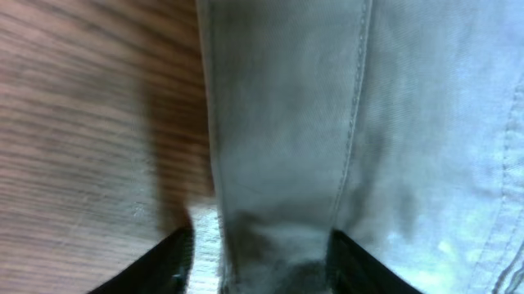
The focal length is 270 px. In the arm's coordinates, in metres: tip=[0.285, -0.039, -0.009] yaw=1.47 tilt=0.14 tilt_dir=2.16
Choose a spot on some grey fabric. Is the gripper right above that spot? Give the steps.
Grey fabric: pixel (366, 90)
Where the gripper would land: (258, 233)
Error right in the picture ≈ 0.033 m
Error up in the picture ≈ 0.053 m
Picture right, in the arm's axes = (cos(yaw), sin(yaw)) = (cos(1.47), sin(1.47)) = (0.101, 0.995)
Picture up, in the arm's axes = (-sin(yaw), cos(yaw)) = (-0.995, 0.101)
Move = error right * picture right + error up * picture up = 0.033 * (0.101, 0.995) + 0.053 * (-0.995, 0.101) = (-0.049, 0.038) m
Goal = tip + move = (0.285, -0.039) + (-0.049, 0.038) = (0.236, -0.001) m
Length of the move = sqrt((-0.049)^2 + 0.038^2) = 0.062 m
Lined up (within 0.02 m)? 0.062 >= 0.02, so no
